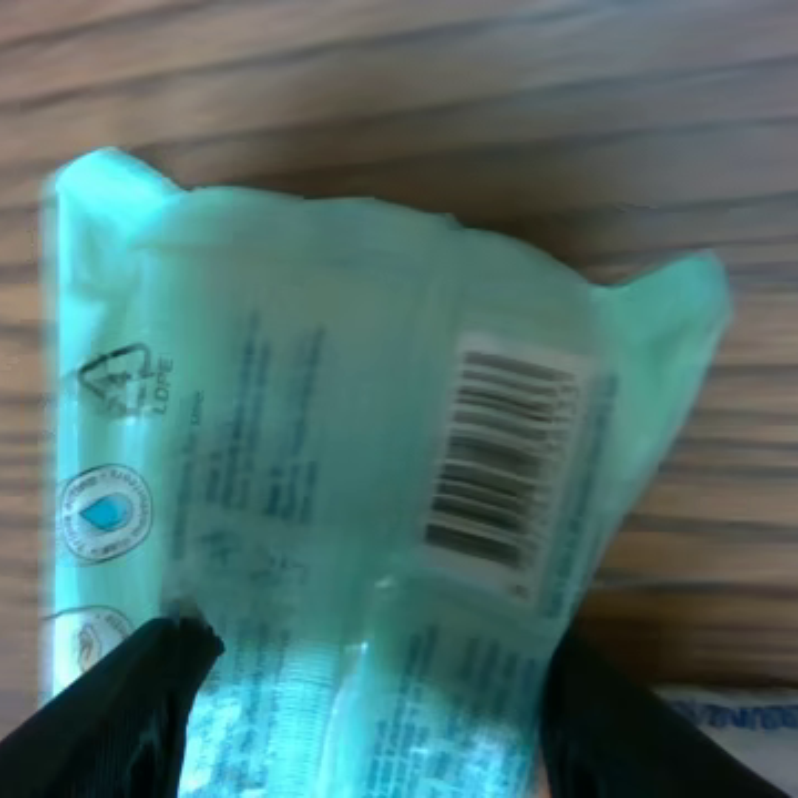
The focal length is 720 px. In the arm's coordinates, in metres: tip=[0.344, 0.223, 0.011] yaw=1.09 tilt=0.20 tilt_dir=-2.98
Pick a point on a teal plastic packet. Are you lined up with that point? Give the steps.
Teal plastic packet: pixel (366, 413)
Where the gripper would land: (366, 659)
Error right in the image ≈ 0.000 m
Error up in the image ≈ 0.034 m
Image right, in the arm's axes = (cos(yaw), sin(yaw)) = (cos(1.09), sin(1.09)) = (0.462, 0.887)
Image up, in the arm's axes = (-sin(yaw), cos(yaw)) = (-0.887, 0.462)
Move = error right · image right + error up · image up = 0.000 · (0.462, 0.887) + 0.034 · (-0.887, 0.462) = (-0.030, 0.016) m
New position = tip + move = (0.344, 0.223) + (-0.030, 0.016) = (0.314, 0.239) m
Distance to move = √((-0.030)² + 0.016²) = 0.034 m
Lined up (within 0.02 m)? 0.034 ≥ 0.02, so no
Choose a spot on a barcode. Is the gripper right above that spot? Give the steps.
Barcode: pixel (515, 402)
Where the gripper would land: (366, 659)
Error right in the image ≈ 0.017 m
Error up in the image ≈ 0.036 m
Image right, in the arm's axes = (cos(yaw), sin(yaw)) = (cos(1.09), sin(1.09)) = (0.462, 0.887)
Image up, in the arm's axes = (-sin(yaw), cos(yaw)) = (-0.887, 0.462)
Move = error right · image right + error up · image up = 0.017 · (0.462, 0.887) + 0.036 · (-0.887, 0.462) = (-0.024, 0.032) m
New position = tip + move = (0.344, 0.223) + (-0.024, 0.032) = (0.320, 0.255) m
Distance to move = √((-0.024)² + 0.032²) = 0.040 m
Lined up (within 0.02 m)? 0.040 ≥ 0.02, so no
